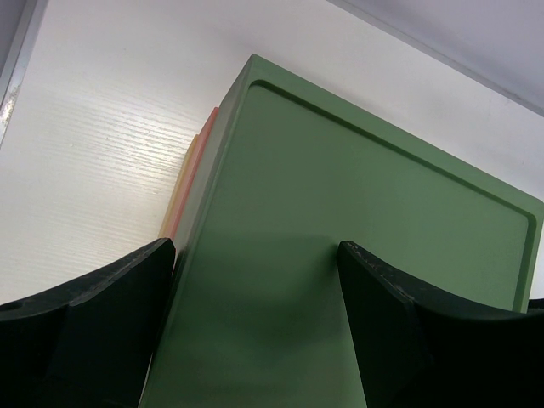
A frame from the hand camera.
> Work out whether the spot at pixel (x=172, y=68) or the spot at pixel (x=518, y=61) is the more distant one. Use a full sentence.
Comparing how far the spot at pixel (x=172, y=68) and the spot at pixel (x=518, y=61) are from the camera, the farther is the spot at pixel (x=518, y=61).
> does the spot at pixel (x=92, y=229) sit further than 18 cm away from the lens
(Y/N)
Y
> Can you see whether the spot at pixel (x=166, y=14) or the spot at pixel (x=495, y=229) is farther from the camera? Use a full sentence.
Of the spot at pixel (x=166, y=14) and the spot at pixel (x=495, y=229), the camera is farther from the spot at pixel (x=166, y=14).
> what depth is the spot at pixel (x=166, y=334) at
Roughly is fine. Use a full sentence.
The distance between the lens and the spot at pixel (x=166, y=334) is 12 cm.
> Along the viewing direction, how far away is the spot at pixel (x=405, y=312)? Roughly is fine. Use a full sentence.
The z-distance from the camera to the spot at pixel (x=405, y=312) is 8 cm.
